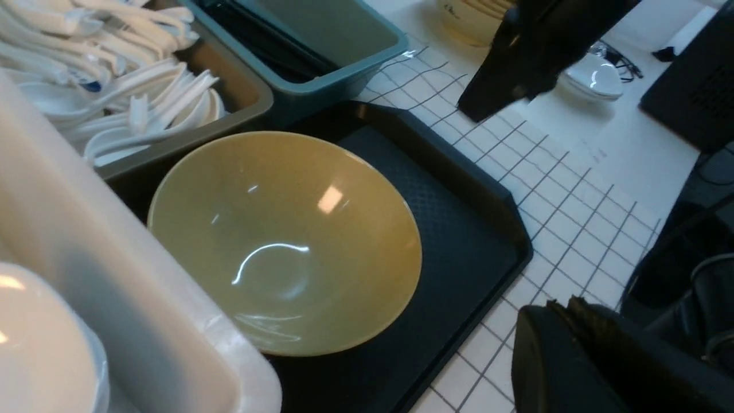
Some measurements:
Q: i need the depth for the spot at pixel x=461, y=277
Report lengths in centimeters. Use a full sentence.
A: The distance between the lens and the spot at pixel x=461, y=277 is 54.8 cm.
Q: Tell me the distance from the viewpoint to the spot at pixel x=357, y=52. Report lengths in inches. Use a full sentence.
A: Relative to the camera, the spot at pixel x=357, y=52 sits at a depth of 27.4 in.
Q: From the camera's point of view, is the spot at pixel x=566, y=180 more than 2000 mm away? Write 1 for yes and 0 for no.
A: 0
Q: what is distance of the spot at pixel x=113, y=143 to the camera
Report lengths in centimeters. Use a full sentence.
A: The z-distance from the camera to the spot at pixel x=113, y=143 is 42.1 cm.
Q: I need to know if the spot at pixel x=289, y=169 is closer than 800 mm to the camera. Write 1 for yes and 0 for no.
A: 1
